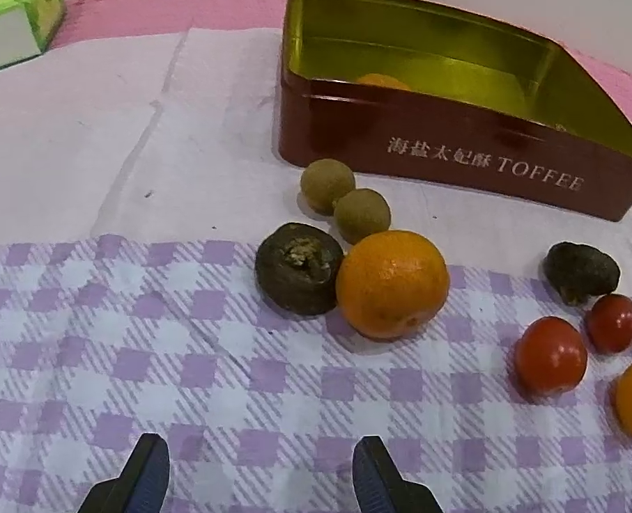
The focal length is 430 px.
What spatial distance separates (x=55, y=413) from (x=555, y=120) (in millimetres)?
390

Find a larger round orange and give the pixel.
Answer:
(391, 285)

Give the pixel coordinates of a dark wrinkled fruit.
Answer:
(297, 269)

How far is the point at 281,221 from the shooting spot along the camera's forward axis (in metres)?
0.195

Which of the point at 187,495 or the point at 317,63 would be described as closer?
the point at 187,495

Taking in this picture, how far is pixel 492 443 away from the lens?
14.2 centimetres

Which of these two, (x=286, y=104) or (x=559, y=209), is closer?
(x=286, y=104)

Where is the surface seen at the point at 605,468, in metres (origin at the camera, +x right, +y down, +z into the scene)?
(0.130, 0.082, 0.138)

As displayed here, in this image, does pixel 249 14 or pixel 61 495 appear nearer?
pixel 61 495

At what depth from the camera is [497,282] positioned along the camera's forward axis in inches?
7.46

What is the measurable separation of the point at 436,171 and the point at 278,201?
8.6cm

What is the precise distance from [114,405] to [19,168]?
0.167m

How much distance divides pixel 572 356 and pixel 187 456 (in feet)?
0.483

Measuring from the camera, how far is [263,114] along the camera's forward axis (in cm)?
24.9

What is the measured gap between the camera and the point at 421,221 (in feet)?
0.678

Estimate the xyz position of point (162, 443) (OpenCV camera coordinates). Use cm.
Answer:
(-4.2, 5.1, 10.5)

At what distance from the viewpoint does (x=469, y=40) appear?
1.056 feet

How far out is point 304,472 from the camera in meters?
0.129

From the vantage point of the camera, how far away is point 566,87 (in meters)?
0.305
